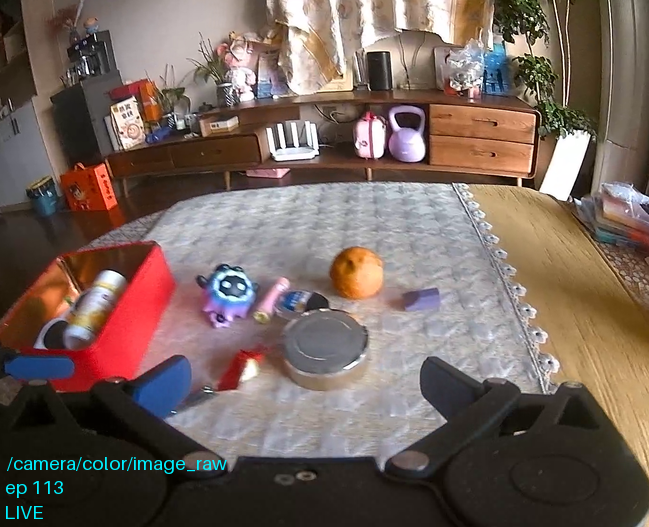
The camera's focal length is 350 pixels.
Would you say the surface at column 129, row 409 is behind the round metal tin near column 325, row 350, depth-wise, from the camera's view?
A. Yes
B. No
B

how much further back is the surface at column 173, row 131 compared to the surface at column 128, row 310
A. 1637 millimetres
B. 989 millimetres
A

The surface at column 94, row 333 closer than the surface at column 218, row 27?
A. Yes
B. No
A

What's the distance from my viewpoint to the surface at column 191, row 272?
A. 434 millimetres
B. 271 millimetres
A

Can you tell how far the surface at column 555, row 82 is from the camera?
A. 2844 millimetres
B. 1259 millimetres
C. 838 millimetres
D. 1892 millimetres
B

